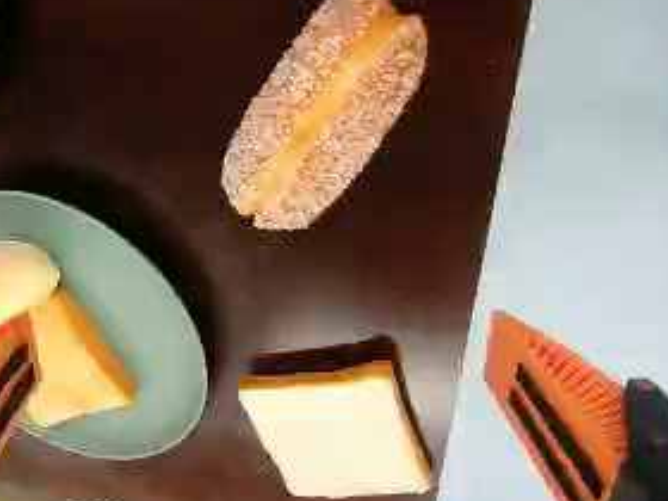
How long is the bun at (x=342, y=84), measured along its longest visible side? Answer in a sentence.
Based on the photo, the length of the bun at (x=342, y=84) is estimated at 119mm.
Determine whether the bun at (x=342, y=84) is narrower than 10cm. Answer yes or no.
Yes.
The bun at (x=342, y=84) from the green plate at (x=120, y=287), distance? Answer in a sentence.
Measured point to point, the bun at (x=342, y=84) and the green plate at (x=120, y=287) are 236mm apart.
